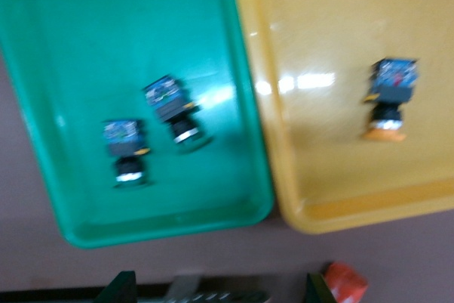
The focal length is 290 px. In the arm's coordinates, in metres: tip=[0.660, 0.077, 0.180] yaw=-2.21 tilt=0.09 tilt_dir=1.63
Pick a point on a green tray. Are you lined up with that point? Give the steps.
Green tray: at (84, 219)
Going straight down, the gripper lands at: (243, 197)
Gap right in the image ≈ -0.198 m
Gap up in the image ≈ -0.027 m
Image right, in the arm's axes = (cos(yaw), sin(yaw)) = (cos(-2.21), sin(-2.21)) = (-0.597, -0.803)
Image up, in the arm's axes = (-sin(yaw), cos(yaw)) = (0.803, -0.597)
Move = gap right × image right + gap up × image up = -0.198 × (-0.597, -0.803) + (-0.027) × (0.803, -0.597) = (0.097, 0.175) m
New position = tip + move = (0.660, 0.077) + (0.097, 0.175) = (0.757, 0.252) m
Length of the move = √(0.097² + 0.175²) = 0.200 m
Lined up (within 0.02 m)? 0.200 ≥ 0.02, so no
